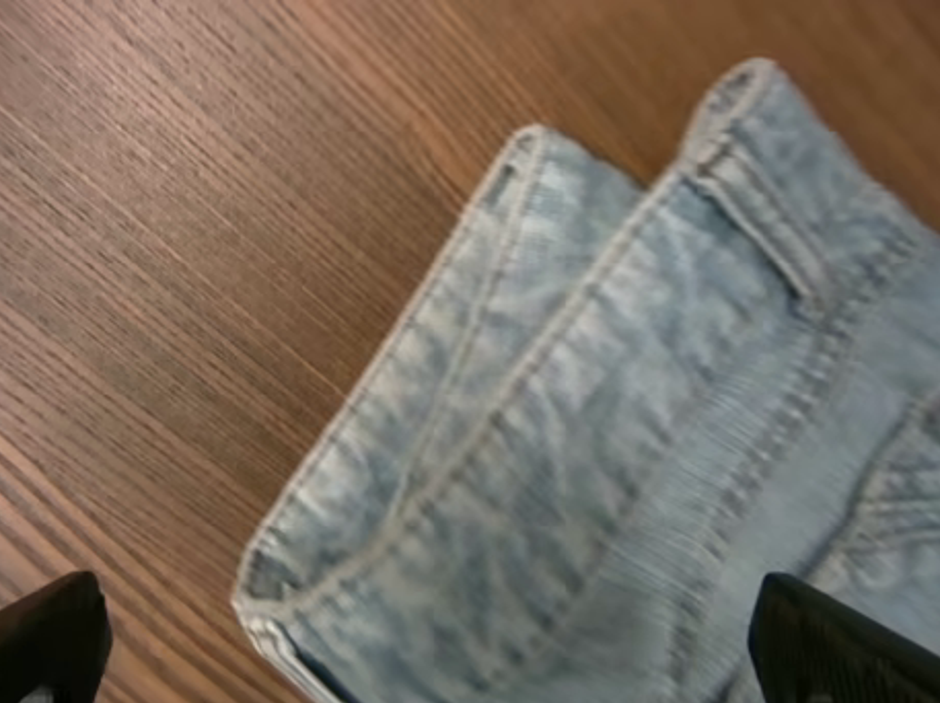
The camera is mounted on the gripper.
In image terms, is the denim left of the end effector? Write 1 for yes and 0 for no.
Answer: 0
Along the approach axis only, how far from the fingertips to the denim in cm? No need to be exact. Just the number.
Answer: 7
